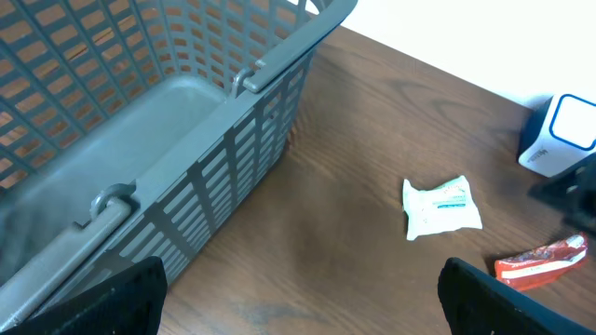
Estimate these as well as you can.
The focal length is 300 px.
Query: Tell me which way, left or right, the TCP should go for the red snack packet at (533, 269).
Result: Right.
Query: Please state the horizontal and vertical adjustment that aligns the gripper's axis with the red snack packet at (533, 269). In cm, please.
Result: 31.1cm to the right, 22.6cm down.
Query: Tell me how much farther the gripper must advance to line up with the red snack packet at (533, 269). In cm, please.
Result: 23.0cm.
